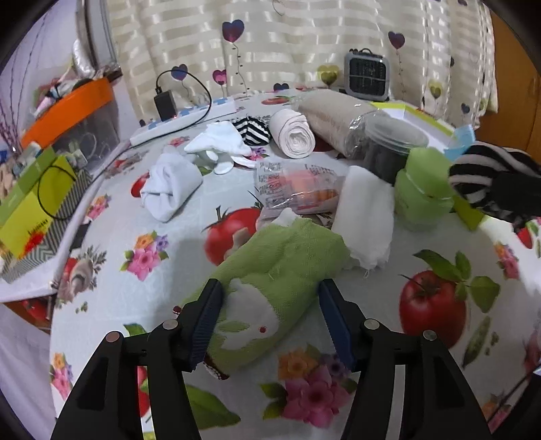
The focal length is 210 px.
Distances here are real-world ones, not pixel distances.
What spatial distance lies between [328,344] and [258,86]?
23.91 inches

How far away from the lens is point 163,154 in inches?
7.66

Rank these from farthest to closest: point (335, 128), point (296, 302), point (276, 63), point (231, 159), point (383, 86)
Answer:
point (276, 63) → point (383, 86) → point (231, 159) → point (335, 128) → point (296, 302)

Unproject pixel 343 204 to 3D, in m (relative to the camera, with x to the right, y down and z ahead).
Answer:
(0.057, -0.020, 0.156)

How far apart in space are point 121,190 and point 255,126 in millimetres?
227

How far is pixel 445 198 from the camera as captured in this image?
122mm

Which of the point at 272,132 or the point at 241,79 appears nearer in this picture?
the point at 272,132

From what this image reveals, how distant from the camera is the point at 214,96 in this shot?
1.566ft

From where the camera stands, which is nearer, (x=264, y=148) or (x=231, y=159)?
(x=231, y=159)

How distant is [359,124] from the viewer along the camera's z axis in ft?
0.61

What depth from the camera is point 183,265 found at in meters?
0.16

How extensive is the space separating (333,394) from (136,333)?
5.79 inches

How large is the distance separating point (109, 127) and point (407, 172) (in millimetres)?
680

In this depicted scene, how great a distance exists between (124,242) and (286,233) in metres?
0.18

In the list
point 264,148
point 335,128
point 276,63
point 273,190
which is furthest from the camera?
point 276,63

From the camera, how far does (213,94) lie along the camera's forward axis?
0.47 m

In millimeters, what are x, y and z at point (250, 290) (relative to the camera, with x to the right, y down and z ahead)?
(-11, 34, 112)

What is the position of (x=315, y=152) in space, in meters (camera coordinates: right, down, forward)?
(0.058, -0.100, 0.250)

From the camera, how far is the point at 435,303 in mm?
112

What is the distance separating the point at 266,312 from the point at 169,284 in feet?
0.30

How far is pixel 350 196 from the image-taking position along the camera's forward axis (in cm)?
16.0

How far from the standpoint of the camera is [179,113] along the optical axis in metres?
0.41

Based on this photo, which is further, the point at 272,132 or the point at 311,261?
the point at 272,132
